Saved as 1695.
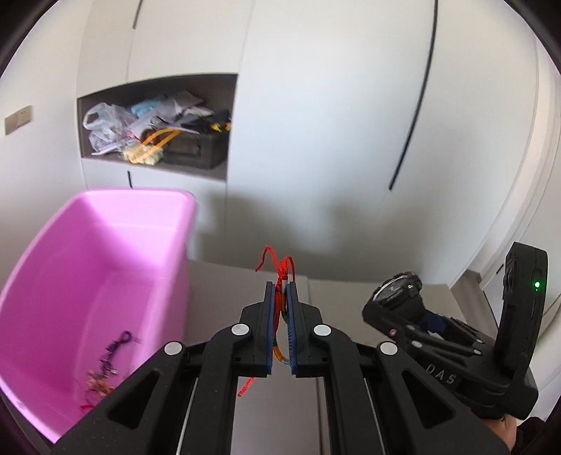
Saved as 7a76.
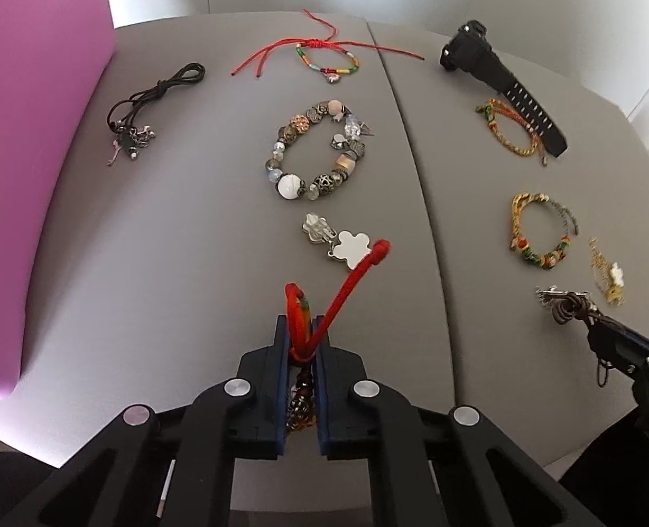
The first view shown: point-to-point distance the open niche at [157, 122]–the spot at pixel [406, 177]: 99.3 cm.
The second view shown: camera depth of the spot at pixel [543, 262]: 15.9 cm.
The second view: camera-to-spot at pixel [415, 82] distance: 21.8 cm.
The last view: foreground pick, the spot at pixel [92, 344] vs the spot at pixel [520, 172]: The spot at pixel [92, 344].
